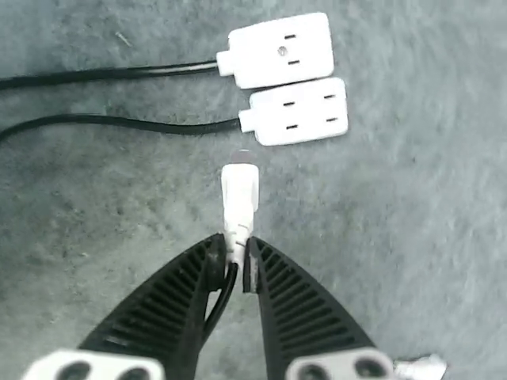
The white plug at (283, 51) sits 17.7 centimeters from the camera.
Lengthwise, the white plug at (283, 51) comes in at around 5.8 centimeters.
